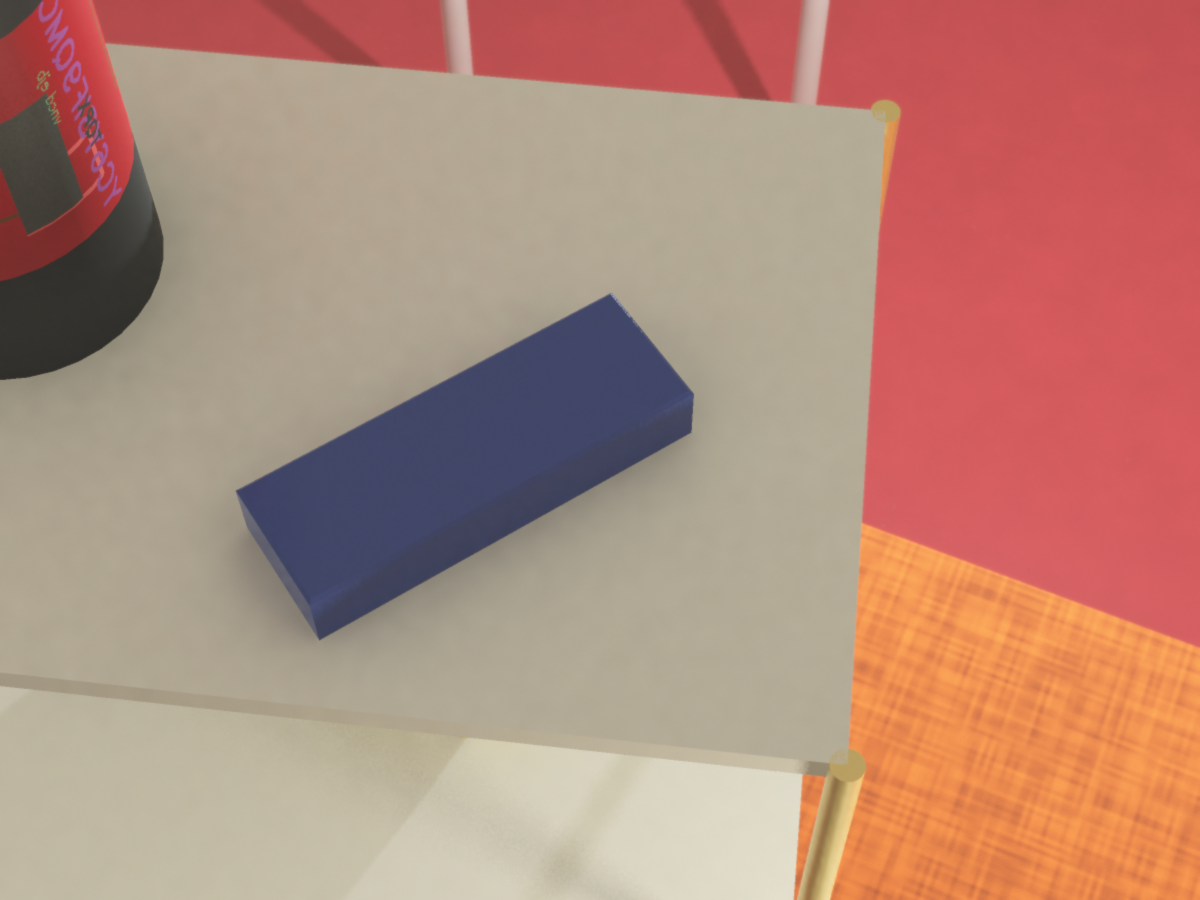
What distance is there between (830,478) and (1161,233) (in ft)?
6.058

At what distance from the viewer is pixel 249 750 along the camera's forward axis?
65.7 centimetres

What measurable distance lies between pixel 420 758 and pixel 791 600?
221 mm

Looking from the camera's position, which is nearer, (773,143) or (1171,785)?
(773,143)

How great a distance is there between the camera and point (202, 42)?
2390mm

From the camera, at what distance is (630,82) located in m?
2.352

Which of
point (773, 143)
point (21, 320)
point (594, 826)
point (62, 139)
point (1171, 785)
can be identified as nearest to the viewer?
point (62, 139)

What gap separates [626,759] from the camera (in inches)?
25.78

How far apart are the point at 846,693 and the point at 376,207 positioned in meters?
0.187

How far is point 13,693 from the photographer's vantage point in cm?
66.9

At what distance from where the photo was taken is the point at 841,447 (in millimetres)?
496

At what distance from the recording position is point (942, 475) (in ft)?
6.761

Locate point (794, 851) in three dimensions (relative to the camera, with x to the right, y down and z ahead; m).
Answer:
(0.063, 0.129, 0.638)

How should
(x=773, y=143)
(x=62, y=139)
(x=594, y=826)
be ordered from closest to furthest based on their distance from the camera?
(x=62, y=139) < (x=773, y=143) < (x=594, y=826)

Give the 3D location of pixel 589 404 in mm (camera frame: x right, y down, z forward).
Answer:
(-3, -11, 480)

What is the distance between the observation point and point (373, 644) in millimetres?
467

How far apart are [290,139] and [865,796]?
619mm

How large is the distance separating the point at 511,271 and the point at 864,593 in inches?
25.01

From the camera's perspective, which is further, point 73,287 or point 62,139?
point 73,287

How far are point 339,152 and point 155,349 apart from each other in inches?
3.11

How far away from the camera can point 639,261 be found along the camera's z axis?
0.527 metres

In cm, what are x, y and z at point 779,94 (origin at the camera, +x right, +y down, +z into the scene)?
(21.2, -42.0, 234.1)
